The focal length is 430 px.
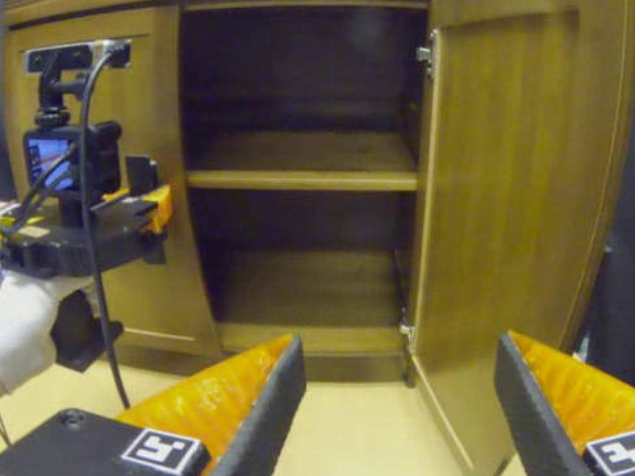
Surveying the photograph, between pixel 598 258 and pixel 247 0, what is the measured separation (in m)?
0.408

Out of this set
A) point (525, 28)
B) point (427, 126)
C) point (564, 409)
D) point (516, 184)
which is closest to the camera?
point (564, 409)

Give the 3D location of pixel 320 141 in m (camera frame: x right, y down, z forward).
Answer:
(0.002, -0.163, 0.611)

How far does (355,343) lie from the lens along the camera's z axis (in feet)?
1.999

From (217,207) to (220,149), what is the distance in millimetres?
269

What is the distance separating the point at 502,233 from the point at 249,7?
351 mm

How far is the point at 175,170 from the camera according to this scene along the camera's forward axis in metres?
0.468

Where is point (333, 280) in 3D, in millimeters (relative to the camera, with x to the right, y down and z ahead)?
(27, 89, 768)

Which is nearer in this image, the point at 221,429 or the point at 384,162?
the point at 221,429

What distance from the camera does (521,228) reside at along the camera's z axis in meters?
0.250

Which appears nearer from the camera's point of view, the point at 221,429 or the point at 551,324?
the point at 221,429

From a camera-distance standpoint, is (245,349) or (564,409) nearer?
(564,409)

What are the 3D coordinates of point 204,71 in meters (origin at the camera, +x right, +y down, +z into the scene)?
(-0.218, -0.329, 0.687)

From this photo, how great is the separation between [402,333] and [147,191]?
412 millimetres

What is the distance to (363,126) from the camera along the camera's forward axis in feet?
2.398

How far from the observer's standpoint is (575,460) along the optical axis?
7.0 cm

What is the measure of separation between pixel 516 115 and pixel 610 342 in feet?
3.434

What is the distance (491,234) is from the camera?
29.8cm

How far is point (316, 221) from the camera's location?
0.842 metres

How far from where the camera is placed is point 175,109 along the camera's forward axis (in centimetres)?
43.2

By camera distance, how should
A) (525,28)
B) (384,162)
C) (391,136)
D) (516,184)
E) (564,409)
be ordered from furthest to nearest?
(391,136), (384,162), (516,184), (525,28), (564,409)

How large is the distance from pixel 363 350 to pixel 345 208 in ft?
1.120

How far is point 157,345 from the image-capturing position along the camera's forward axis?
24.15 inches
